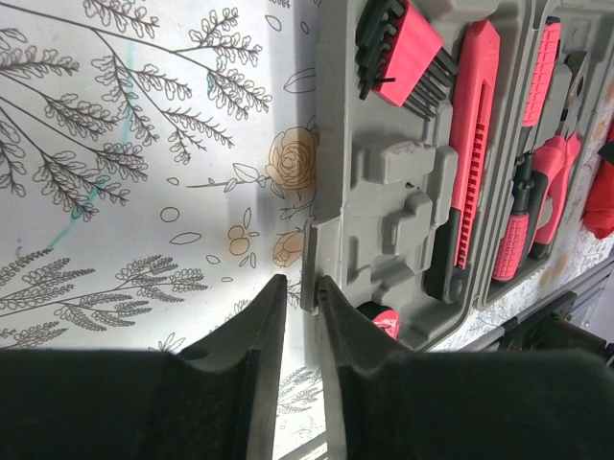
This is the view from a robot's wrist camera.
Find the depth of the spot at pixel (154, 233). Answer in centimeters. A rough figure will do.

About 13 centimetres

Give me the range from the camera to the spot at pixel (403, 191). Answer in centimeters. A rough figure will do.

About 18 centimetres

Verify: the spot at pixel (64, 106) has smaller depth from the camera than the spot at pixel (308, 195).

Yes

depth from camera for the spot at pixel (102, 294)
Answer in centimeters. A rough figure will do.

About 12 centimetres

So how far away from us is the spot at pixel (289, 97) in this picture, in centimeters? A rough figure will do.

About 14 centimetres

